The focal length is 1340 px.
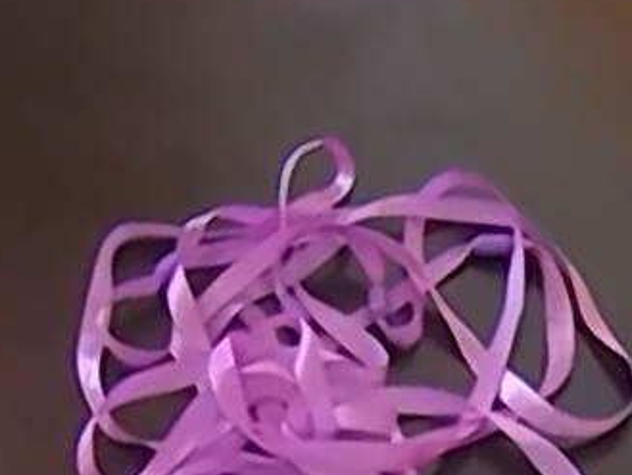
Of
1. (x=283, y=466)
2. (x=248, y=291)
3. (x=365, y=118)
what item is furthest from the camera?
(x=365, y=118)

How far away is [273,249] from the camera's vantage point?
523mm

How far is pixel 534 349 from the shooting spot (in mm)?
500

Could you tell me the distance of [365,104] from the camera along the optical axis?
2.316 feet

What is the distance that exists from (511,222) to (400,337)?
0.076 m

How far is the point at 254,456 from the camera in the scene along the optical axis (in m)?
0.468

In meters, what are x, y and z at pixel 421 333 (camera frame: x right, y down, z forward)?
(0.040, 0.036, 0.511)

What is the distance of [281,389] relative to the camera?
0.461m

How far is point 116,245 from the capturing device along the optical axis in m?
0.545

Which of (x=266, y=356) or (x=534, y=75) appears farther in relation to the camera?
(x=534, y=75)

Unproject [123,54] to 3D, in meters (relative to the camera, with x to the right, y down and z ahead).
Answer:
(-0.130, -0.123, 0.900)

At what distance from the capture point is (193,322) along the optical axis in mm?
498

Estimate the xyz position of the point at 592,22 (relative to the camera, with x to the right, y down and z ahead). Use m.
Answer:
(0.161, -0.125, 0.765)

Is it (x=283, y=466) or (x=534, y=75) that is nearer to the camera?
(x=283, y=466)

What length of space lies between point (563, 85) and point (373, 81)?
12.3 cm

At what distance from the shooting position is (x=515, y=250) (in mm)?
533

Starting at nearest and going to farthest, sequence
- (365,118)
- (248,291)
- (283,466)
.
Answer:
(283,466) < (248,291) < (365,118)

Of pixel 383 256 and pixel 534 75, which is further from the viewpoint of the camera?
pixel 534 75

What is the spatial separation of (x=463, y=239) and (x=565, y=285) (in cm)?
5.0

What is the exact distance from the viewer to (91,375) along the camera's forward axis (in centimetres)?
49.9

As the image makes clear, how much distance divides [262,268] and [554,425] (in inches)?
5.01

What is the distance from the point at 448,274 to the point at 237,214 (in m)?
0.089
